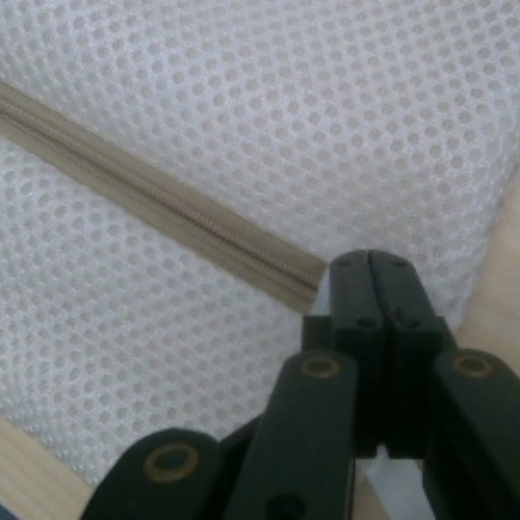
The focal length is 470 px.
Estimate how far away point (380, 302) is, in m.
0.08
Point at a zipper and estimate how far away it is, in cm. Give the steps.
Pixel: (189, 217)
Edge pixels: (76, 178), (99, 137)
Apparent size = sqrt((99 - 76)^2 + (178 - 137)^2) = 47 px
Actual size: about 1.5 cm
Depth = focal length * actual size / apparent size = 470 * 1.5 / 47 = 15.0 cm
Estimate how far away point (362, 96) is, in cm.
13.0
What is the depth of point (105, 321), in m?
0.14
